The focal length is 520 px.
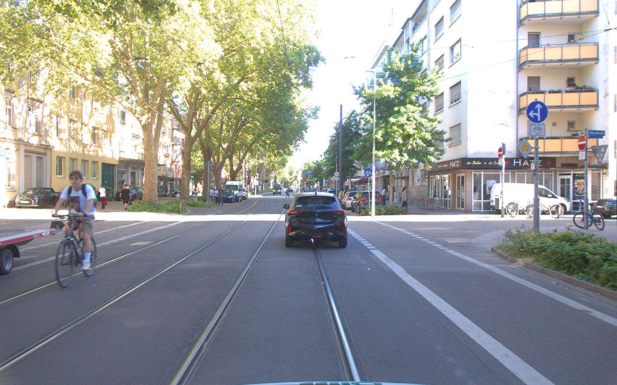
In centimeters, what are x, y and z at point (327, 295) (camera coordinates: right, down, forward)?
(21, 151, 769)

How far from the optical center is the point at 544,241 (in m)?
11.6

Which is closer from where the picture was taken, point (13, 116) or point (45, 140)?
point (13, 116)

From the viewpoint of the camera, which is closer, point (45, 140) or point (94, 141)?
point (45, 140)

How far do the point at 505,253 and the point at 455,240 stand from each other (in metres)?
3.33

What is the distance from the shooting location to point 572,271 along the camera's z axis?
9975 mm

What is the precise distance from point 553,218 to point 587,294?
794 inches

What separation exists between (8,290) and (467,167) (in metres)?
29.7

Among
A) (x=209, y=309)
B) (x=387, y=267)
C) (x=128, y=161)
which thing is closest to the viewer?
(x=209, y=309)

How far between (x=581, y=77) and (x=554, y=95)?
10.6 ft

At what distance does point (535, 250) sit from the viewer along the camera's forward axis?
1179 cm

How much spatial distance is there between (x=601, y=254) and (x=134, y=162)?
63454mm

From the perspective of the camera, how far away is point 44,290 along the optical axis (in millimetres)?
8060

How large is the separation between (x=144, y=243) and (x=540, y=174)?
2895 cm

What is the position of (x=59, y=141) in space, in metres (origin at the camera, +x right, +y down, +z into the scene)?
(-22.28, -4.06, 45.53)

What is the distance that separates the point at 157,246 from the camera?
1424 cm

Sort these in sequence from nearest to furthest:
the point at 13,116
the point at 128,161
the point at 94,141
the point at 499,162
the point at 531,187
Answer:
the point at 499,162
the point at 531,187
the point at 13,116
the point at 94,141
the point at 128,161

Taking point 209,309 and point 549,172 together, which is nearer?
point 209,309

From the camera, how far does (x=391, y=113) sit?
33162 millimetres

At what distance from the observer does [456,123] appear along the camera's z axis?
36106 millimetres

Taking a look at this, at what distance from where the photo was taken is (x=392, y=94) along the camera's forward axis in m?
32.1

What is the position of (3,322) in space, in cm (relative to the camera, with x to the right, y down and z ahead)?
(-359, 147, 601)

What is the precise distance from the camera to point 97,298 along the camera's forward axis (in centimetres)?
732
